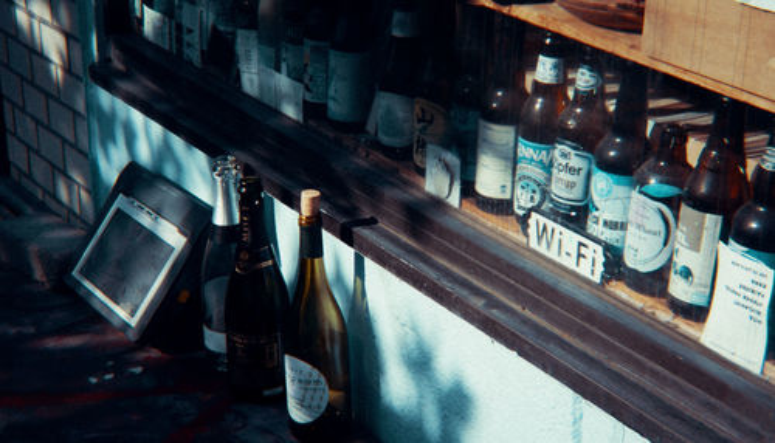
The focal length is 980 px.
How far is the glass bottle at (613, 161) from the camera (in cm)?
135.9
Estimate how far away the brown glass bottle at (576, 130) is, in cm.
142.5
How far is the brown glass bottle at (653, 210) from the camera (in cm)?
130.6
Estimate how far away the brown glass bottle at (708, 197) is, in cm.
123.7
